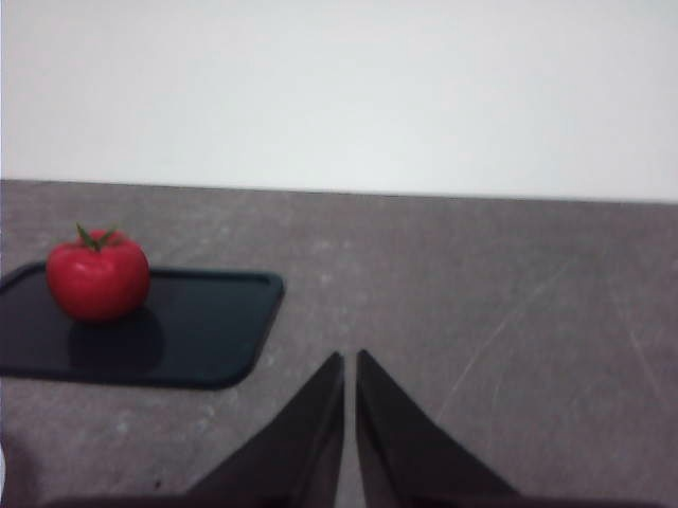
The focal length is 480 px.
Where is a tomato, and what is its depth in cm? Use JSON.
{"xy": [97, 272], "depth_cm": 37.1}
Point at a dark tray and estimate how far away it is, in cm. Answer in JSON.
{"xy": [198, 332], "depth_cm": 39.1}
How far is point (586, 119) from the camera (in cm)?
66.2
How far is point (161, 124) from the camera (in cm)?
69.8
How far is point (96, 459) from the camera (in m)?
0.283
